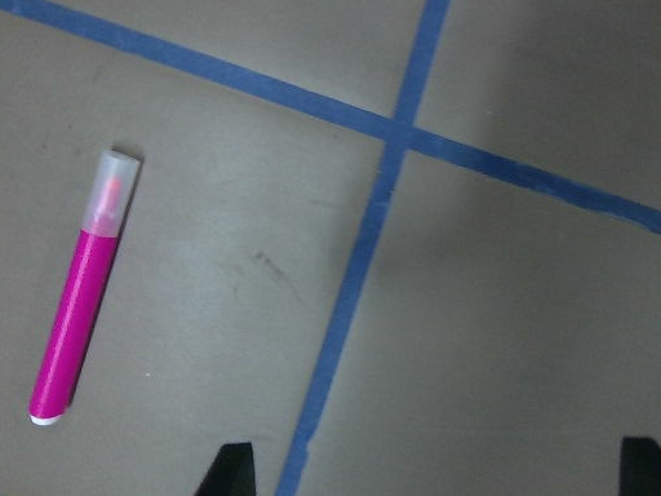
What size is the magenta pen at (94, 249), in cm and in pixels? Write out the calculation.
True span ≈ 14.1 cm
Endpoints: (44, 424), (122, 154)
Apparent span = √((122 − 44)² + (424 − 154)²) = 281 px
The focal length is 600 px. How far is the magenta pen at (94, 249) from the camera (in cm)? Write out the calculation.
Depth = focal length × true span ÷ apparent span = 600 × 14.1 ÷ 281 = 30.1 cm
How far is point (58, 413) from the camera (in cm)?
29.7
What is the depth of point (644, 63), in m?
0.269
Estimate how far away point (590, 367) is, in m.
0.301
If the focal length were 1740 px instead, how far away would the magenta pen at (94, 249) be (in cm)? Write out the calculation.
Depth = focal length × true span ÷ apparent span = 1740 × 14.1 ÷ 281 = 87.3 cm
